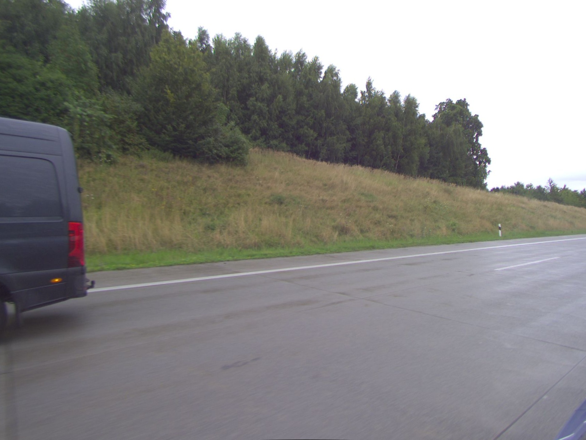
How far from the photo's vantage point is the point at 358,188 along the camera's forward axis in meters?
31.2

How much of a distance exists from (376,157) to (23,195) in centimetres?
4969

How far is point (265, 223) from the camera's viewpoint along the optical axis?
722 inches

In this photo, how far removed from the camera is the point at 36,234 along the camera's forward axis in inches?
180

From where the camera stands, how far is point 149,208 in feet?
53.9

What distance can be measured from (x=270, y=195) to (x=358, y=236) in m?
6.21

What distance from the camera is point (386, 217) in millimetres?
25410

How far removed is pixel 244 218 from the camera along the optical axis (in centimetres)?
1915

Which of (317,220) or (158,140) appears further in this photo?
(158,140)

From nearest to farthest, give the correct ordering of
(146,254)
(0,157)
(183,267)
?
(0,157)
(183,267)
(146,254)

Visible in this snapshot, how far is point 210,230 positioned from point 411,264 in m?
9.42

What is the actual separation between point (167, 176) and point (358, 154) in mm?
34608

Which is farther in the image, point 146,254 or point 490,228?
point 490,228

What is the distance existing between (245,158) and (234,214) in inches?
367

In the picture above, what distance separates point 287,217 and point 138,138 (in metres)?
10.5

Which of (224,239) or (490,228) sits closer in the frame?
(224,239)

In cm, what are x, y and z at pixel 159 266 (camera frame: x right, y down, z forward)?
(-396, 132, 1101)

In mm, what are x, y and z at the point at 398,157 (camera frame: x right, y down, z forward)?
(16768, -9519, 57082)

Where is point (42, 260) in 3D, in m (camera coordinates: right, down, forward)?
(-3.03, 0.48, 4.54)

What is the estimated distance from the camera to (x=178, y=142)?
25001mm

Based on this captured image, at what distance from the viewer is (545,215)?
1902 inches

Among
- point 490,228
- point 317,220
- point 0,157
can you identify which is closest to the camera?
point 0,157

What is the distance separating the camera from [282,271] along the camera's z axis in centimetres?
1019
